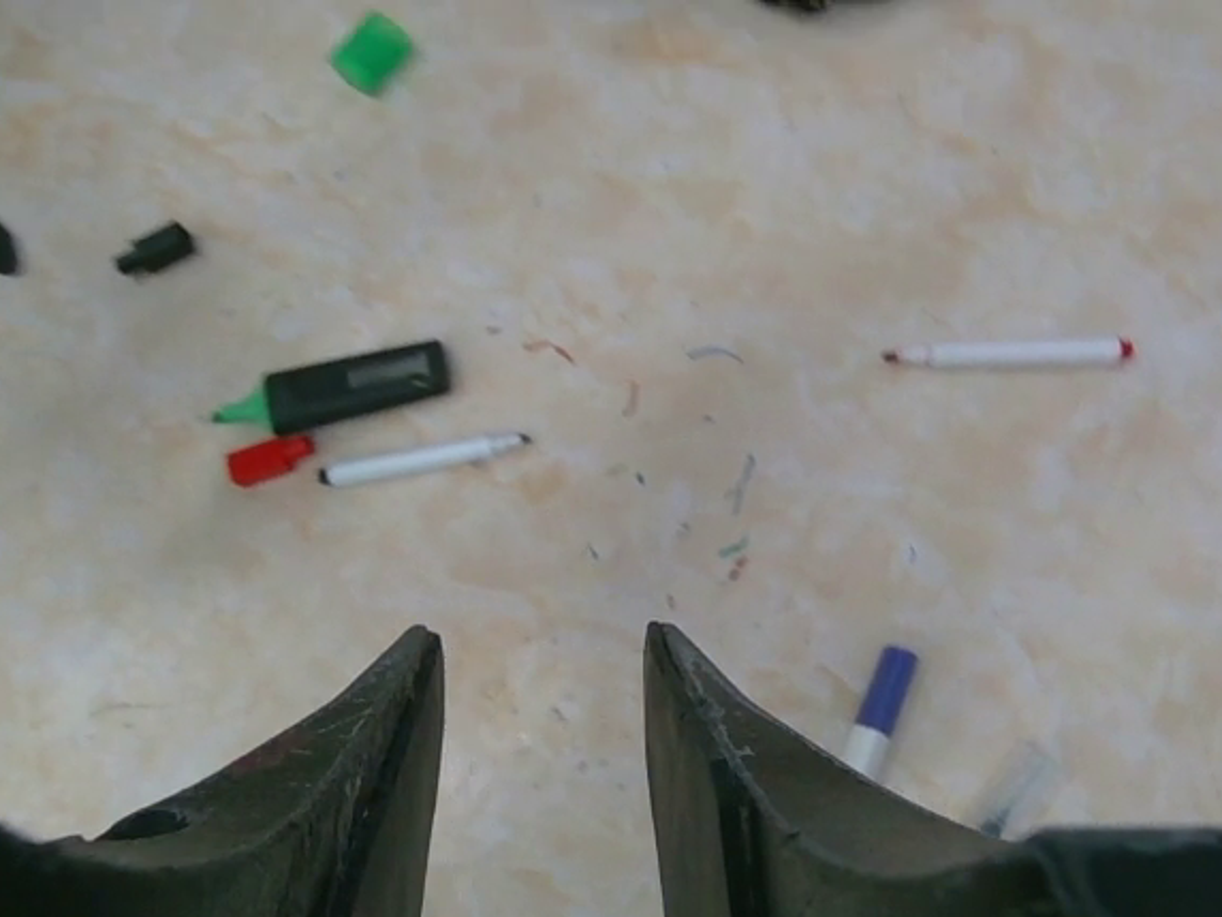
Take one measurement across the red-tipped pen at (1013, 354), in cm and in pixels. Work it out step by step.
Actual size ≈ 9.1 cm
Edges: (883, 358), (1135, 351)
Apparent size = sqrt((1135 - 883)^2 + (358 - 351)^2) = 252 px
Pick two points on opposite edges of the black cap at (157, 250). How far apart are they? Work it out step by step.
Actual size ≈ 3.5 cm
Edges: (120, 270), (190, 233)
Apparent size = sqrt((190 - 120)^2 + (270 - 233)^2) = 79 px
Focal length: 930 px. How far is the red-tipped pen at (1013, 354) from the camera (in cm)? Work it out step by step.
Depth = focal length * actual size / apparent size = 930 * 9.1 / 252 = 33.6 cm
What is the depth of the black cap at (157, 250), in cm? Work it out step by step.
Depth = focal length * actual size / apparent size = 930 * 3.5 / 79 = 41.2 cm
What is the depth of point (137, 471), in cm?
38.8
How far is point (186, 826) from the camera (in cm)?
7.1
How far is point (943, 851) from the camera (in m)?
0.07
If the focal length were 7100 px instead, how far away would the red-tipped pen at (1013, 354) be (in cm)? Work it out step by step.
Depth = focal length * actual size / apparent size = 7100 * 9.1 / 252 = 256.4 cm
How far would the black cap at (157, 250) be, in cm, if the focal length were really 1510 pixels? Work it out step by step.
Depth = focal length * actual size / apparent size = 1510 * 3.5 / 79 = 66.9 cm
